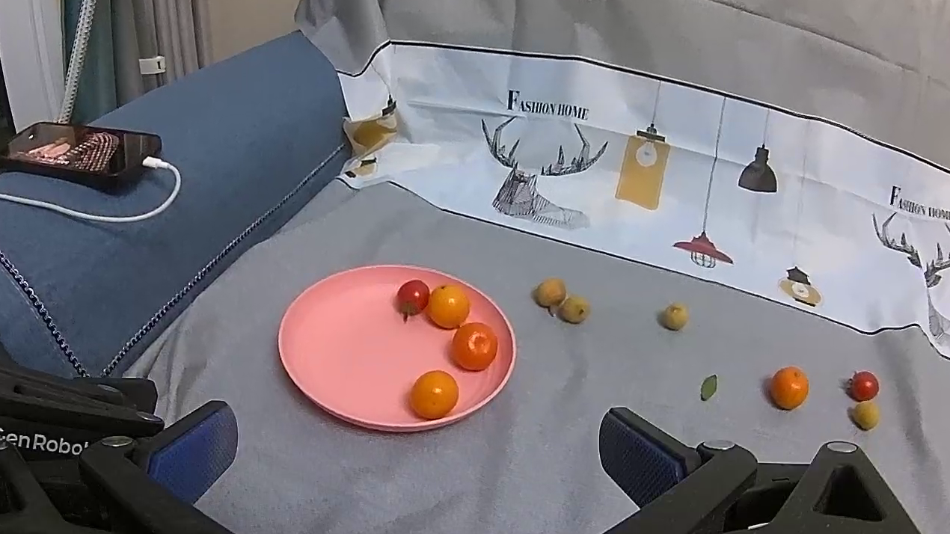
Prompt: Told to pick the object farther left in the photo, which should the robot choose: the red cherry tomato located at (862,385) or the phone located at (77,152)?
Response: The phone.

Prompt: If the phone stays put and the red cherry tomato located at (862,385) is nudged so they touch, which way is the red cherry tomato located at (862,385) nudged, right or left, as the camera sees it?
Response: Left.

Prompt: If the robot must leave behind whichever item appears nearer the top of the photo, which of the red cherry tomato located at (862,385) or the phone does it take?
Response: The red cherry tomato.

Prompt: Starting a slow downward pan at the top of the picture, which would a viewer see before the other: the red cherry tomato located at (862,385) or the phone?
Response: The phone.

